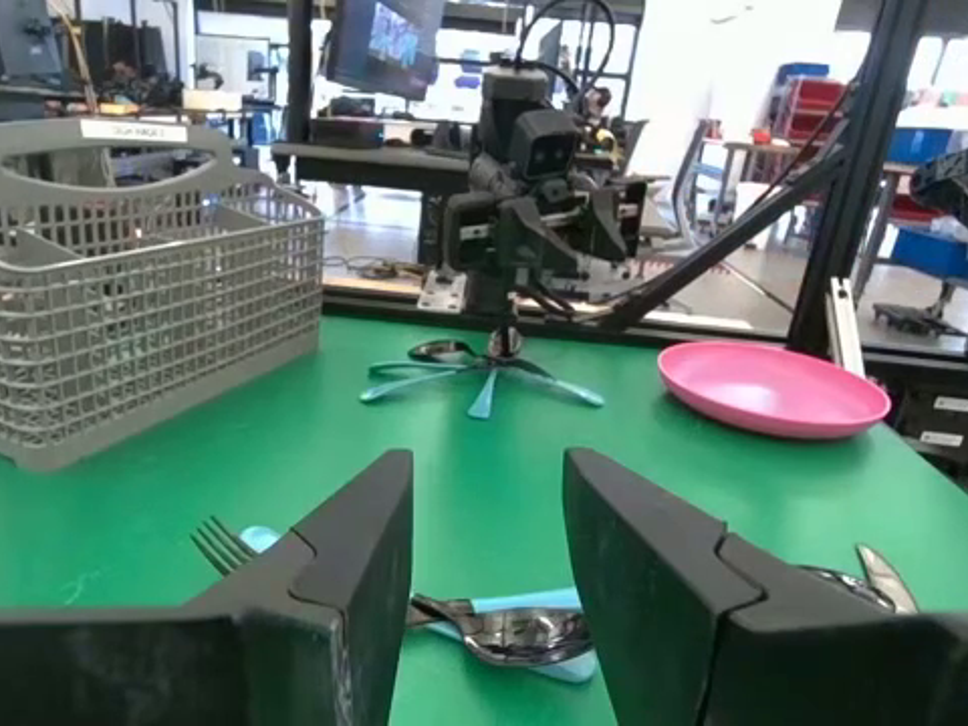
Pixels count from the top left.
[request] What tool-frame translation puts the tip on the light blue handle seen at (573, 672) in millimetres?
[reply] It needs 51 mm to the right, 175 mm down and 134 mm forward.
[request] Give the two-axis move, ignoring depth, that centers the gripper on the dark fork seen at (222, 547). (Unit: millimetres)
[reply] 128 mm to the left and 159 mm down to line up with the dark fork seen at (222, 547).
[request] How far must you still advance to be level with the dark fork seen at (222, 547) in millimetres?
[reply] 206 mm along the approach axis.
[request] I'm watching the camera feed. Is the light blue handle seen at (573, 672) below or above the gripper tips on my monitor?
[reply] The light blue handle seen at (573, 672) appears below the gripper tips in the photo.
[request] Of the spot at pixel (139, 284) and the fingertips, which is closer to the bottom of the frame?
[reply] The fingertips are nearer the bottom of the frame than the spot at pixel (139, 284).
